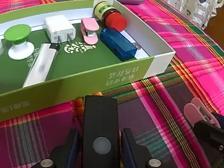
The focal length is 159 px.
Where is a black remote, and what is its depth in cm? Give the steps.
Pixel: (100, 135)
Edge pixels: (83, 136), (119, 138)
Size in the image = √((119 − 83)² + (138 − 136)²) = 36 px
Actual size ≈ 2.6 cm
Depth = focal length × actual size / size in the image = 159 × 2.6 / 36 = 11.5 cm
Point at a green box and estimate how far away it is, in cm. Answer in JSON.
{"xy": [52, 94], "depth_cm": 12.4}
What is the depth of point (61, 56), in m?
0.177
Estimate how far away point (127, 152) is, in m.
0.094
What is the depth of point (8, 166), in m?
0.100
